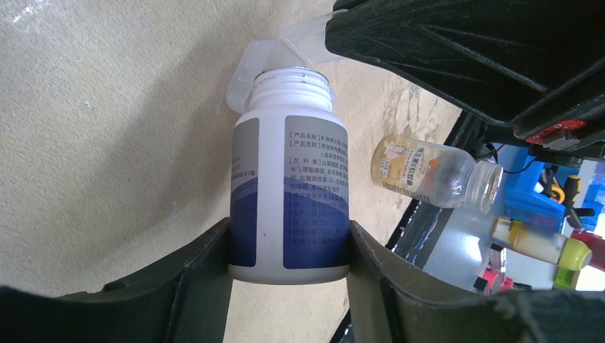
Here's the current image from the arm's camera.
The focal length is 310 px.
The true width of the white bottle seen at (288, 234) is 0.046 m.
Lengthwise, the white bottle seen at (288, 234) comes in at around 0.083 m.
